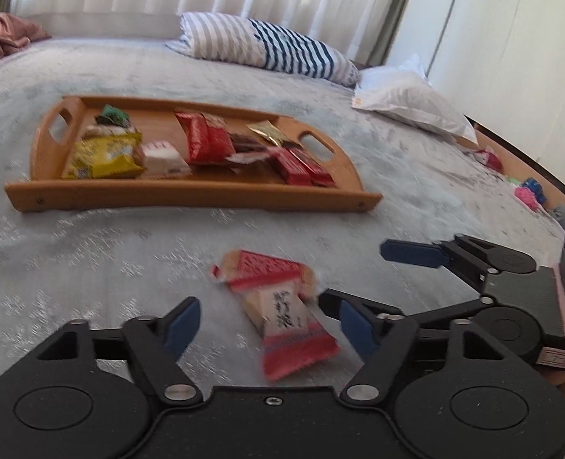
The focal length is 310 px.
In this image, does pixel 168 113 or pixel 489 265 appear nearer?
pixel 489 265

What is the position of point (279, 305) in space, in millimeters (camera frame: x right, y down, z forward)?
(-2, 43, 174)

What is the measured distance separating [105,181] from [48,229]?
2.30 inches

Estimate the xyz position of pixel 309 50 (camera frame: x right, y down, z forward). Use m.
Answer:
(0.136, -0.875, 1.341)

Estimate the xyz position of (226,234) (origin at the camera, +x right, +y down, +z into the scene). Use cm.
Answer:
(-4.4, 0.4, 24.4)

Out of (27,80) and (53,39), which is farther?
(53,39)

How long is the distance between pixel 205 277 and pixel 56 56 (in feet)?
3.135

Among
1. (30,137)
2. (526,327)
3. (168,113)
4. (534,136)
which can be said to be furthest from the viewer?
(534,136)

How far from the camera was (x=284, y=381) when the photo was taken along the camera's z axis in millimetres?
157

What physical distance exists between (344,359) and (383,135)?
700 millimetres

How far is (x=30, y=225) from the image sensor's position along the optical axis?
6.81 inches

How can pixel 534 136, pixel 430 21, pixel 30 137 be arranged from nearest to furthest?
pixel 30 137 < pixel 534 136 < pixel 430 21

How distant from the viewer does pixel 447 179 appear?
637 millimetres

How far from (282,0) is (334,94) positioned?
2.784 feet

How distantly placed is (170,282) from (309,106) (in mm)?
478

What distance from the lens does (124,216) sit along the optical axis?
0.694ft

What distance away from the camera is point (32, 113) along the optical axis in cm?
29.3

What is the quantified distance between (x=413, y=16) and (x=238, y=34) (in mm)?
1111

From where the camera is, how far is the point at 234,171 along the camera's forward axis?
327 millimetres

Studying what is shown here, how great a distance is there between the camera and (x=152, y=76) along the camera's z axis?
616 millimetres

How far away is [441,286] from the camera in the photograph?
0.276 meters

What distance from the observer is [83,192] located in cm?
20.0

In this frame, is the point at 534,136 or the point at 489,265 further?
the point at 534,136
